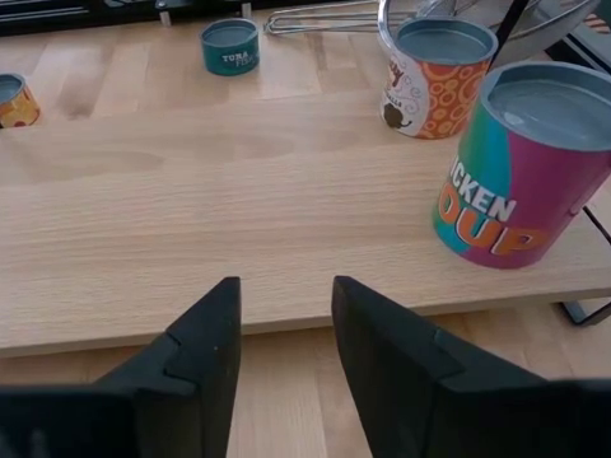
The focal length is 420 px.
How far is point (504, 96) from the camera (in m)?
0.19
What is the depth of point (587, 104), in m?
0.19
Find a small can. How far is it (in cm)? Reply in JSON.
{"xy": [4, 89], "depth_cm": 40.9}
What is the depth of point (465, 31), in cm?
28.5
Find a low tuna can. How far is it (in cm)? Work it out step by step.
Location: (231, 33)
Endpoints: (203, 48), (257, 45)
Size in the image = √((257 − 203)² + (48 − 45)²) = 54 px
Physical size ≈ 5.8 cm
Distance = focal length × physical size ÷ size in the image = 420 × 5.8 ÷ 54 = 45.1 cm
